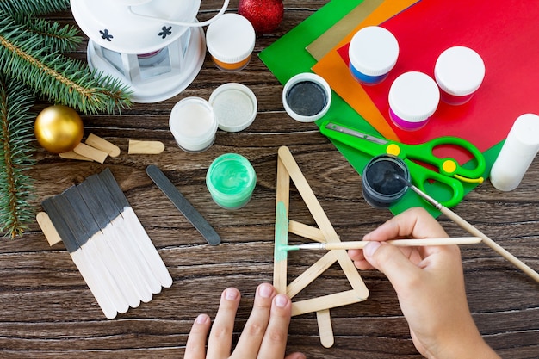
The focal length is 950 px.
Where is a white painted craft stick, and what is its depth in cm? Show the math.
Position in the image: (123, 233)
Endpoints: (97, 175), (151, 297)
Apparent size = √((151 - 97)² + (297 - 175)²) = 133 px
Physical size ≈ 8.7 cm
Distance = focal length · physical size / apparent size = 950 · 8.7 / 133 = 62.1 cm
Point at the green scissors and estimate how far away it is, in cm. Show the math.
Position in the image: (418, 154)
Endpoints: (320, 126), (482, 178)
Apparent size = √((482 - 320)² + (178 - 126)²) = 170 px
Physical size ≈ 11.4 cm
Distance = focal length · physical size / apparent size = 950 · 11.4 / 170 = 63.7 cm
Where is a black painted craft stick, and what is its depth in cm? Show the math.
Position in the image: (183, 205)
Endpoints: (148, 166), (218, 244)
Apparent size = √((218 - 148)² + (244 - 166)²) = 105 px
Physical size ≈ 6.9 cm
Distance = focal length · physical size / apparent size = 950 · 6.9 / 105 = 62.4 cm
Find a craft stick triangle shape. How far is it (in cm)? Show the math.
Position in the image: (311, 234)
Endpoints: (280, 148), (331, 344)
Apparent size = √((331 - 280)² + (344 - 148)²) = 203 px
Physical size ≈ 13.2 cm
Distance = focal length · physical size / apparent size = 950 · 13.2 / 203 = 61.8 cm
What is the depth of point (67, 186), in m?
0.628
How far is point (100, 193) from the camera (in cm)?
62.7
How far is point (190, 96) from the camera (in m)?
0.645
